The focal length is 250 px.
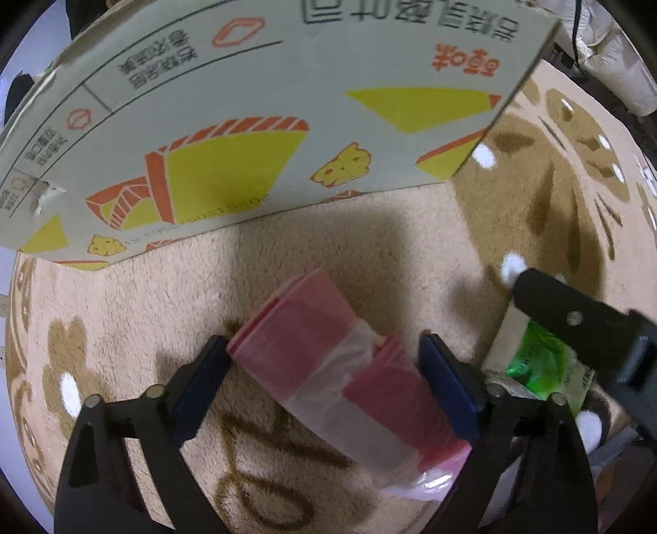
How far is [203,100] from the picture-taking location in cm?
4.5

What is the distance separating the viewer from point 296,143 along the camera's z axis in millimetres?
73

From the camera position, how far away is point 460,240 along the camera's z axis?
0.384ft

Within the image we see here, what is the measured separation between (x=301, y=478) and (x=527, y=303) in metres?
0.131

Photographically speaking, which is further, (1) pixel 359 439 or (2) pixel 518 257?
(2) pixel 518 257

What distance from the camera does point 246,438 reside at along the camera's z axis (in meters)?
0.099

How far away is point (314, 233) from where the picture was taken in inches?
4.72

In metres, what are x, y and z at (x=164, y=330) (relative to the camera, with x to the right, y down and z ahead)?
(-0.085, 0.033, 0.112)

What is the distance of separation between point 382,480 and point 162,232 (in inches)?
6.26

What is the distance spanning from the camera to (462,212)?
120 mm

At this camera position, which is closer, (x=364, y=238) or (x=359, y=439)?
(x=359, y=439)

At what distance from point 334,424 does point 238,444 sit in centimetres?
5.4

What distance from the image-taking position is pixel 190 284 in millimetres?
117

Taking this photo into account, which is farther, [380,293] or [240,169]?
[380,293]

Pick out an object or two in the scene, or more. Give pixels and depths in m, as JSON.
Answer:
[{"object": "beige rug", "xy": [369, 255], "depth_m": 0.117}, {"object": "cardboard box", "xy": [246, 123], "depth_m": 0.058}]

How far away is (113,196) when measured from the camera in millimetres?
65

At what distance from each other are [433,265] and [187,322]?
125mm

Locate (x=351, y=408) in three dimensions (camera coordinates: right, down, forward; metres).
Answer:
(0.010, 0.054, 0.087)
